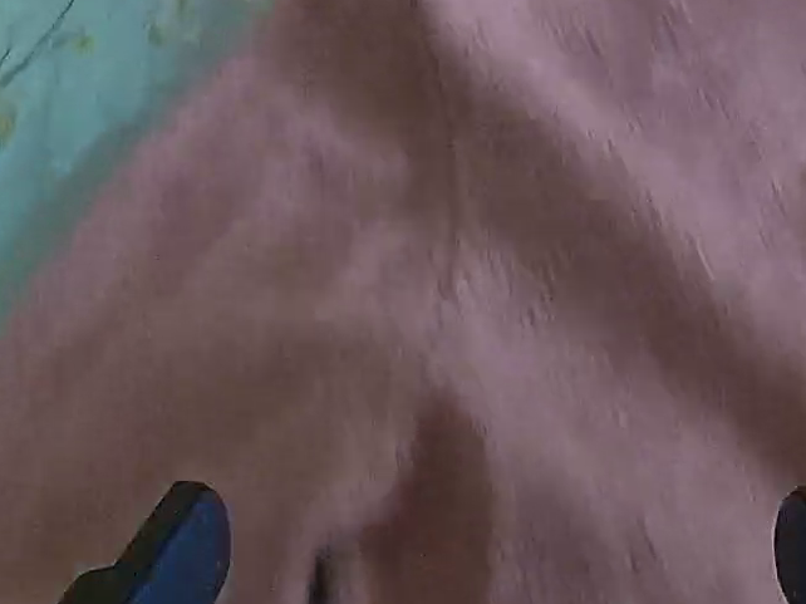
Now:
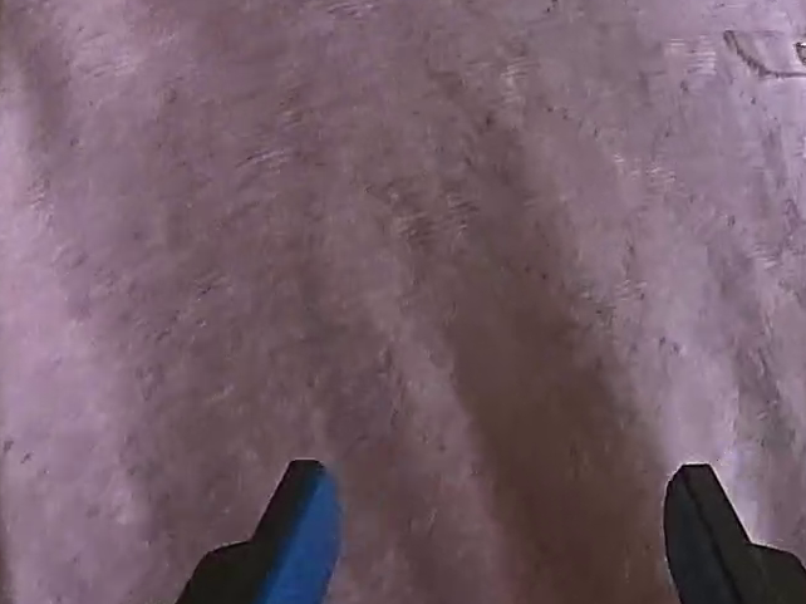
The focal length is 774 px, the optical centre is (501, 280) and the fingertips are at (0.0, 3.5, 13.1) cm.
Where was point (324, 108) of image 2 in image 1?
[754, 227]
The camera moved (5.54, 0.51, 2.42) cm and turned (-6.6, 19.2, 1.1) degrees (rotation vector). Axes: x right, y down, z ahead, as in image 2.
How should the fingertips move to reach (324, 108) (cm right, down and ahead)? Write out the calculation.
In image 1: (754, 227)
Lens distortion: too large to triangulate
Estimated depth ≈ 21.2 cm
Right of the camera ≈ -5.0 cm
Down from the camera ≈ -4.9 cm
From the fingertips = (right, down, depth) − fingertips = (-5.0, -4.9, 21.2) − (0.0, 3.5, 13.1) = (-5.0, -8.4, 8.1) cm
Would closing now pinch that exact spot? no
